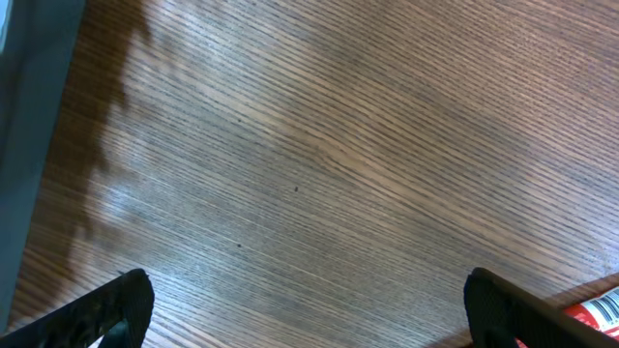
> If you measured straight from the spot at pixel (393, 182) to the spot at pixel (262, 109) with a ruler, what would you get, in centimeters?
7.6 cm
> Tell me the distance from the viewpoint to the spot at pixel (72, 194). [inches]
6.9 in
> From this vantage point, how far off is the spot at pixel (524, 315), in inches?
2.7 in
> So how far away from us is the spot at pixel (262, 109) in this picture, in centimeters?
15.8 cm
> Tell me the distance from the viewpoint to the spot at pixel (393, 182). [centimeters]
16.0 cm
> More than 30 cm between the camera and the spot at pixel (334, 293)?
Nope
